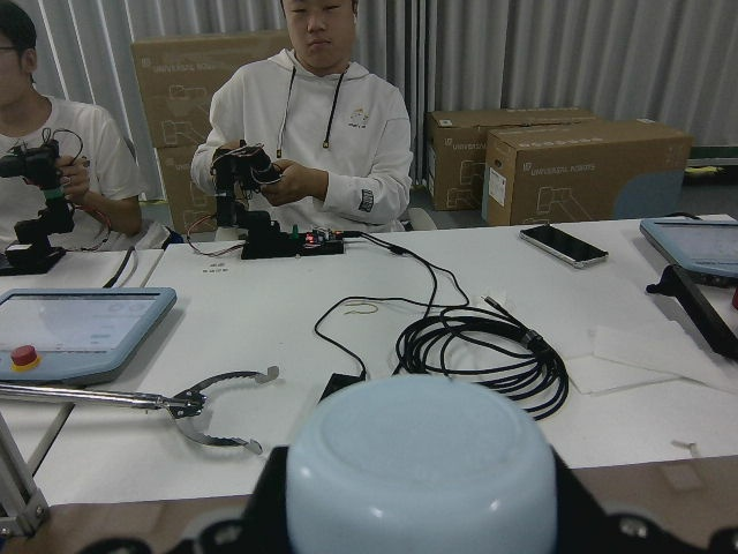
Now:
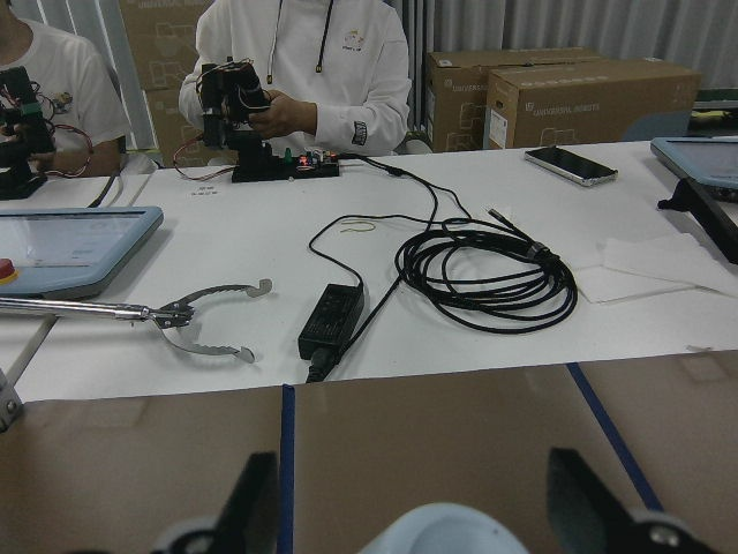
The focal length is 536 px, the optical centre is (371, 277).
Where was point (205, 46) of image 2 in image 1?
[219, 120]
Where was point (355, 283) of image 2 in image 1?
[358, 371]
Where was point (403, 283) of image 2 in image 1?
[403, 370]
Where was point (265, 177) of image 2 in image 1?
[273, 254]
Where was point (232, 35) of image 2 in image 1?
[244, 109]
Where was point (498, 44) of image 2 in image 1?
[497, 103]
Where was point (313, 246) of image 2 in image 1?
[318, 329]
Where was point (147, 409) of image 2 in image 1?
[164, 514]
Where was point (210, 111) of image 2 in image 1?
[223, 194]
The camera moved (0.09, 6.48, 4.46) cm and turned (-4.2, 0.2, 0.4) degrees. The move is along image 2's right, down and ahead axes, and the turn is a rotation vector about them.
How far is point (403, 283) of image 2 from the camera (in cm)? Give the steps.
In image 1: (403, 370)
Lens distortion: small
With the camera's turn undone = (403, 370) rotated by (4.2, -0.2, -0.4) degrees = (401, 330)
Shift in y = 330 - 283 = 47 px
Pixels from centre = 330 - 277 = 53 px
Depth = (focal length × move down - pixels from centre × move ahead) / shift = (536 × 6.48 - 53 × 4.46) / 47 = (3473.28 - 236.38) / 47 = 3236.9 / 47 = 68.9 cm
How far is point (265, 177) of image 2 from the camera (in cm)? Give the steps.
In image 1: (273, 254)
Lens distortion: small
With the camera's turn undone = (273, 254) rotated by (4.2, -0.2, -0.4) degrees = (270, 215)
Shift in y = 215 - 177 = 38 px
Pixels from centre = 215 - 277 = -62 px
Depth = (focal length × move down - pixels from centre × move ahead) / shift = (536 × 6.48 - (-62) × 4.46) / 38 = (3473.28 - (-276.52)) / 38 = 3749.8 / 38 = 98.7 cm
